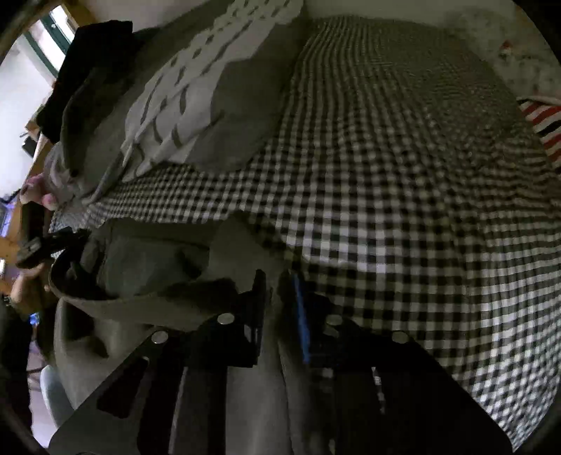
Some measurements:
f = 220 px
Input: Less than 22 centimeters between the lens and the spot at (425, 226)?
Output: yes
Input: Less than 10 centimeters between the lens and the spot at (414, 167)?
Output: no
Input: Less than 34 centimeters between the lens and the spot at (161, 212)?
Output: yes
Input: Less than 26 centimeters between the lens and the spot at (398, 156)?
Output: yes
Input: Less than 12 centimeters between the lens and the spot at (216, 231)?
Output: no
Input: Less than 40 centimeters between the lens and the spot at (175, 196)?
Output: yes
